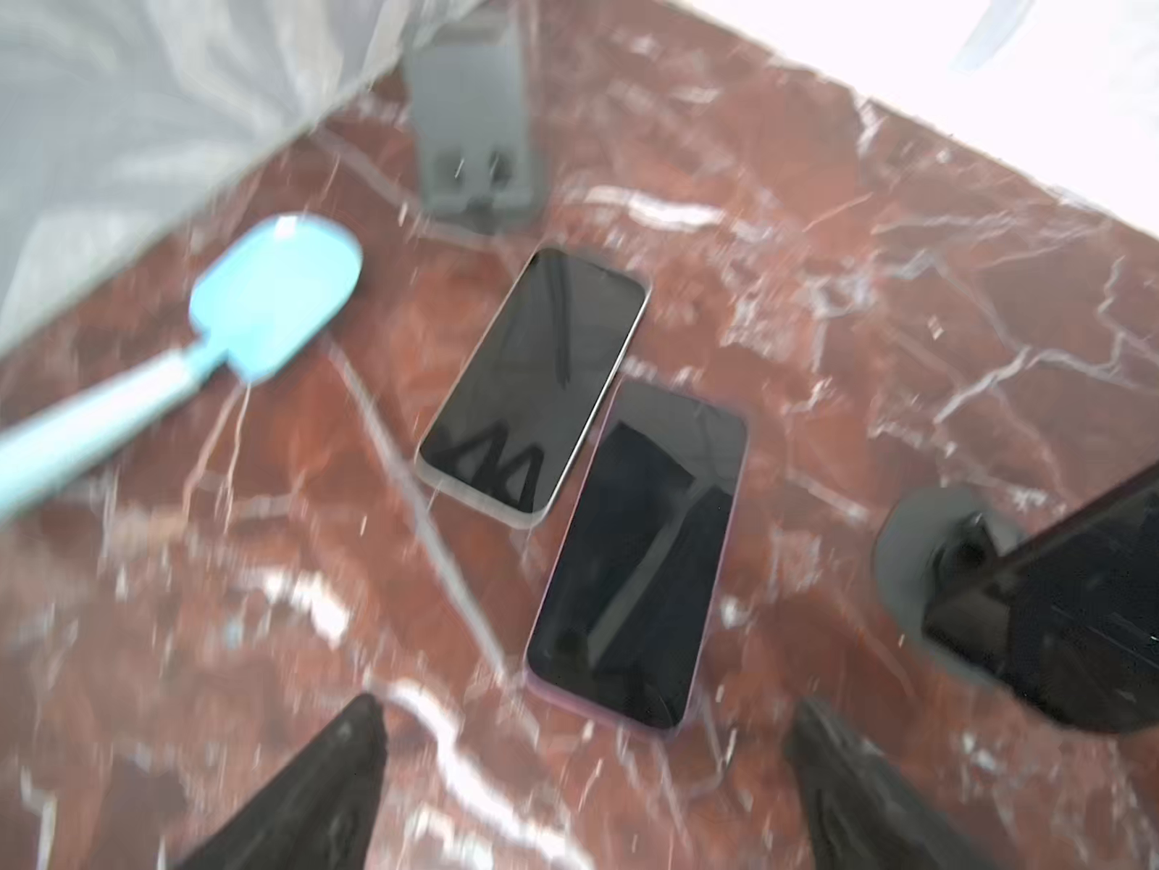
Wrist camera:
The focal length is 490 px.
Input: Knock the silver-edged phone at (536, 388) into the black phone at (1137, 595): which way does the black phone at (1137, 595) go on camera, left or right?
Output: Right.
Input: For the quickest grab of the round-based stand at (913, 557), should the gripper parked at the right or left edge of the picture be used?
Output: Right.
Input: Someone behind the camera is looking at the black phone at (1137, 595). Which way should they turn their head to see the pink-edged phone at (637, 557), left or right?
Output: Left.
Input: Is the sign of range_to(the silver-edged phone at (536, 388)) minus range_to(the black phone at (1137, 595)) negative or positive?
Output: Positive.
